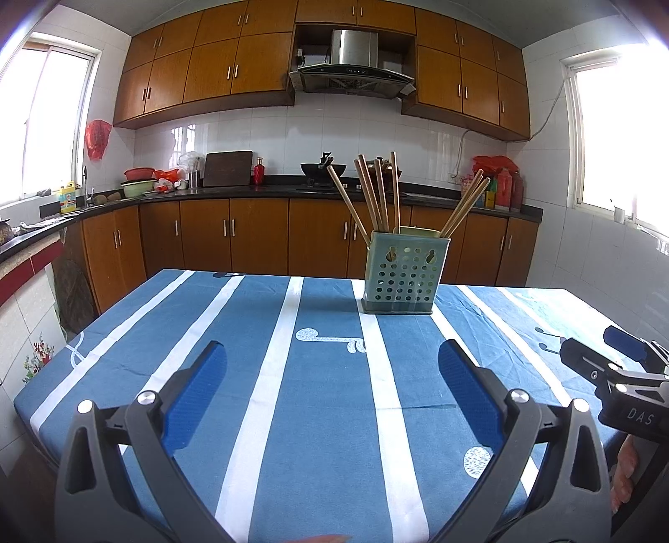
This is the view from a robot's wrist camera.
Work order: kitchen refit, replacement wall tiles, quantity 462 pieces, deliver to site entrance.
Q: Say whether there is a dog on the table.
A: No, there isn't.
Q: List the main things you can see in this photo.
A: A striped tablecloth, a basket of wooden sticks, brown cabinets, a range hood, a wok, two windows and gripper jaws.
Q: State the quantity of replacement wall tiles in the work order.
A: 462 pieces
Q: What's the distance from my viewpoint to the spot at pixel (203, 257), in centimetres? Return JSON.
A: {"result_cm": 154.4}
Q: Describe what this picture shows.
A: Gripper jaws reach over a table with a blue and white striped cloth and a basket of wooden sticks, in a kitchen with brown cabinets and white tiled walls.
